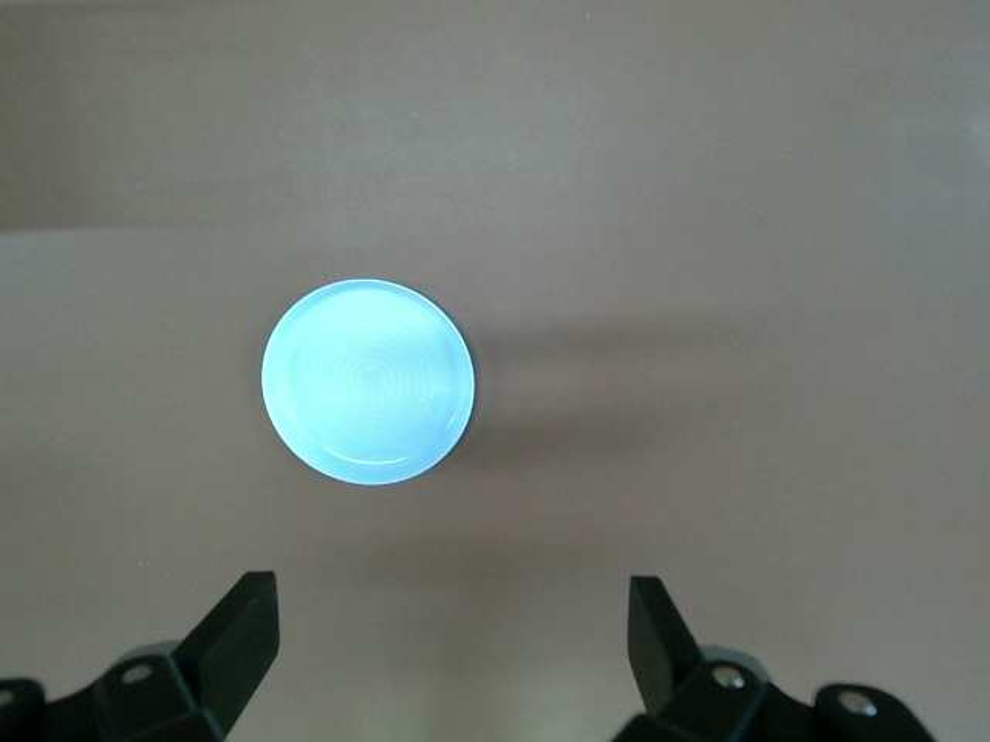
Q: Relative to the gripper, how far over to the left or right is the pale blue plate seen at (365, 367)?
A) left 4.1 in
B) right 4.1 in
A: A
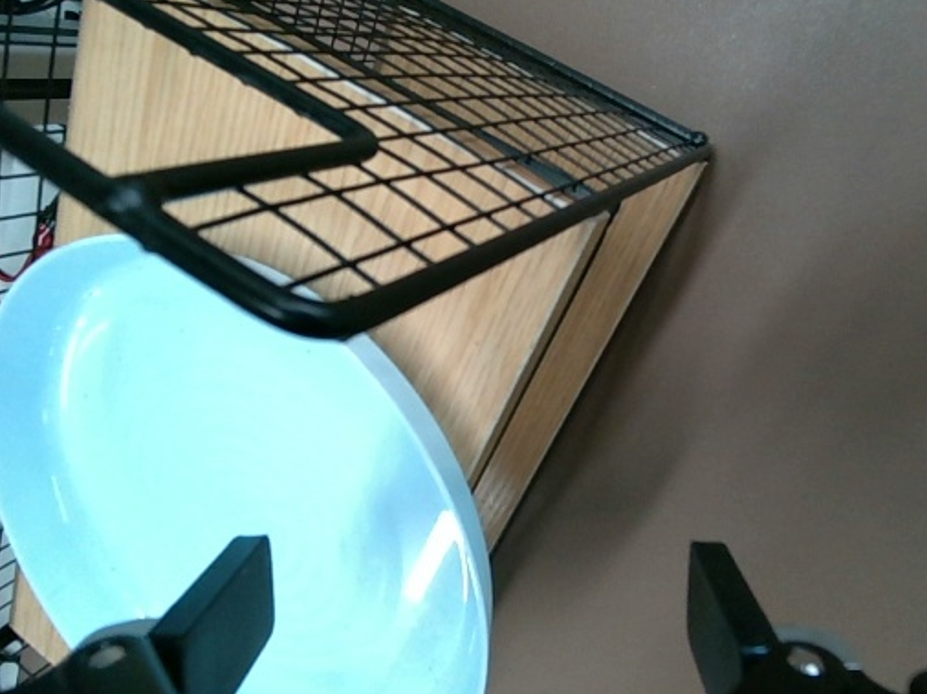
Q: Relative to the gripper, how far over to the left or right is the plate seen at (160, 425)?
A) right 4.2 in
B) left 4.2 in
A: B
